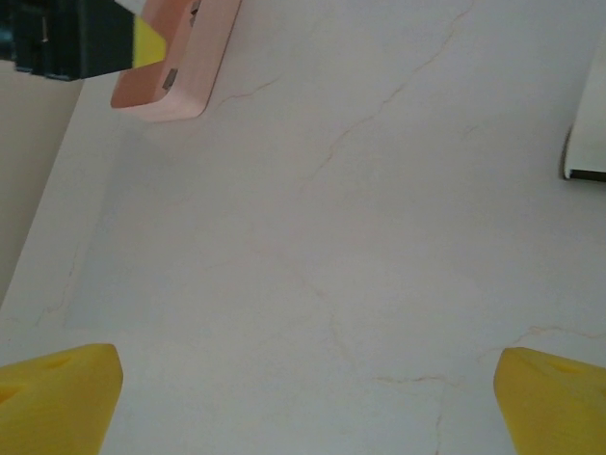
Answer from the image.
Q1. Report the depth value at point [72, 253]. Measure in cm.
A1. Somewhere near 48.4 cm.

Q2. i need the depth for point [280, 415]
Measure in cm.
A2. I'd estimate 23.6 cm.

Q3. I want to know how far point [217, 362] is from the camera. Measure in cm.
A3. I'd estimate 28.1 cm.

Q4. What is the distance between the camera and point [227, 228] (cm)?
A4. Close to 31.6 cm.

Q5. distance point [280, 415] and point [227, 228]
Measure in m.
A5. ~0.150 m

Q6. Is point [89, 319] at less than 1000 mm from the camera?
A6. yes

